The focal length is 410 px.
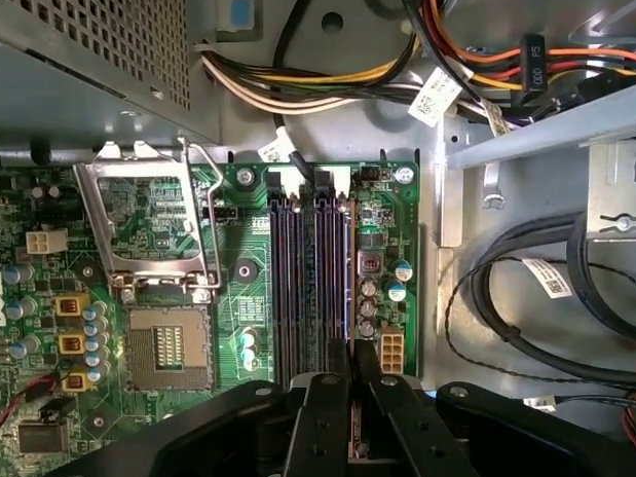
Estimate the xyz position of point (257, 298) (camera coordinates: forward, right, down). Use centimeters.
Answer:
(19.0, -2.8, 2.8)

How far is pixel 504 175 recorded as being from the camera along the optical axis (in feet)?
0.63

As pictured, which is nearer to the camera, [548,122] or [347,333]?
[548,122]

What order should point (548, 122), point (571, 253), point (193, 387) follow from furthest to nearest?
1. point (193, 387)
2. point (571, 253)
3. point (548, 122)

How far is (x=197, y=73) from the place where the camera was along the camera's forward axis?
0.16m

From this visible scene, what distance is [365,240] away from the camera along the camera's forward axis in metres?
0.18

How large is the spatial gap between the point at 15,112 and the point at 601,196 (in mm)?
188

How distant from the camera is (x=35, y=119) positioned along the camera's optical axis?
127mm

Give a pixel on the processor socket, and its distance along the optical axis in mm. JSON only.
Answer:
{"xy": [169, 344], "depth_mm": 193}

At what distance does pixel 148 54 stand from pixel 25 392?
0.17 m

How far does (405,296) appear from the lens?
0.588 feet

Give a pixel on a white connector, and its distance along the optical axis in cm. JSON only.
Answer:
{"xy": [393, 352], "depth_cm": 17.9}

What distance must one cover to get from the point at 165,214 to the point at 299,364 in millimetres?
93

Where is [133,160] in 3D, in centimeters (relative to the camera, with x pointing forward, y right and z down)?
(16.0, -7.3, -3.1)

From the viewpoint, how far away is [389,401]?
0.333 feet

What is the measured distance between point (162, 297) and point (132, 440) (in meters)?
0.11

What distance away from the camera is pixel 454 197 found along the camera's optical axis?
18.7cm

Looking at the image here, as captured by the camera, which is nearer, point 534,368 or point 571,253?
point 571,253

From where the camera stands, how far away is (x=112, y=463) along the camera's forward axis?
75mm
